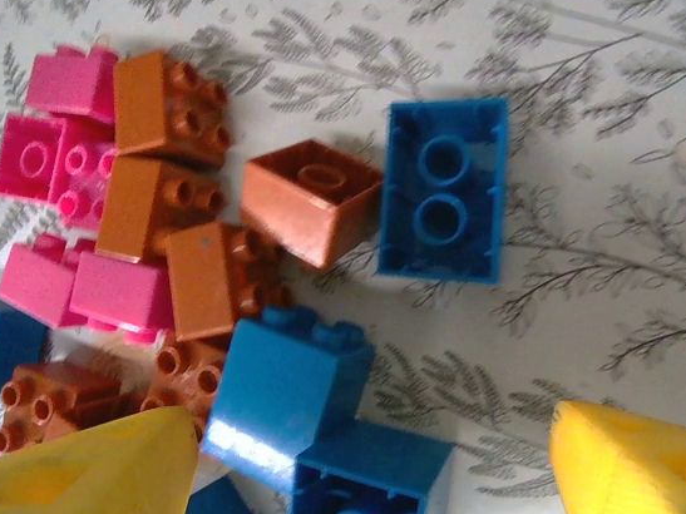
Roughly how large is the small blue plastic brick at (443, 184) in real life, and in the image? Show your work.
Real span ≈ 4.7 cm
Edge pixels: (438, 280), (449, 102)
Span in the image = sqrt((449 - 438)^2 + (280 - 102)^2) = 178 px
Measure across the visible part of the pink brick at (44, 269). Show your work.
Real span ≈ 2.9 cm
Edge pixels: (39, 319), (49, 235)
Span in the image = sqrt((49 - 39)^2 + (319 - 235)^2) = 85 px
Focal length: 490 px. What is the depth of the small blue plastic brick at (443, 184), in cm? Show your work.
Depth = focal length * real span / span in the image = 490 * 4.7 / 178 = 12.9 cm
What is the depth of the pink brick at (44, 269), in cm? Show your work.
Depth = focal length * real span / span in the image = 490 * 2.9 / 85 = 16.7 cm
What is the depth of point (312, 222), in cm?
12.7
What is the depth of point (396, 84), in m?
0.159
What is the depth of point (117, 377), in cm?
18.4
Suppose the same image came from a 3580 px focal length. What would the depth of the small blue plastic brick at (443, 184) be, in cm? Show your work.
Depth = focal length * real span / span in the image = 3580 * 4.7 / 178 = 94.5 cm
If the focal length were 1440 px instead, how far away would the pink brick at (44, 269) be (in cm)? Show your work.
Depth = focal length * real span / span in the image = 1440 * 2.9 / 85 = 49.1 cm
